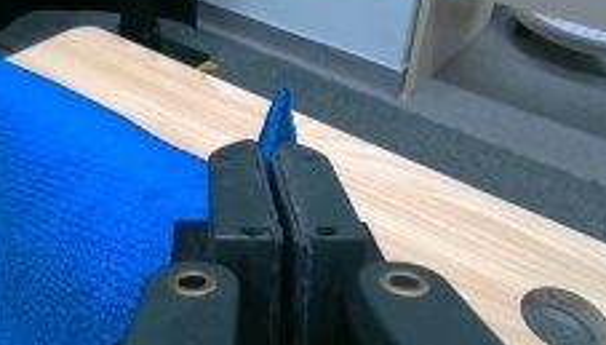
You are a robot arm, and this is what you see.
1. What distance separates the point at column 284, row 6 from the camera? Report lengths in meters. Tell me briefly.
Approximately 1.78 metres.
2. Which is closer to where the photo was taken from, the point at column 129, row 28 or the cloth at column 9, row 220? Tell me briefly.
It looks like the cloth at column 9, row 220 is nearer.
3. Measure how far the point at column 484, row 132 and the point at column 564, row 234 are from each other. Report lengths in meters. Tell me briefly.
Around 1.17 metres, point to point.
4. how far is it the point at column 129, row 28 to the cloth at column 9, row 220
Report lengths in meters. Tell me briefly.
I get 1.65 metres.
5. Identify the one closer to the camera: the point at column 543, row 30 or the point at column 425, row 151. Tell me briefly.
The closer one is the point at column 425, row 151.
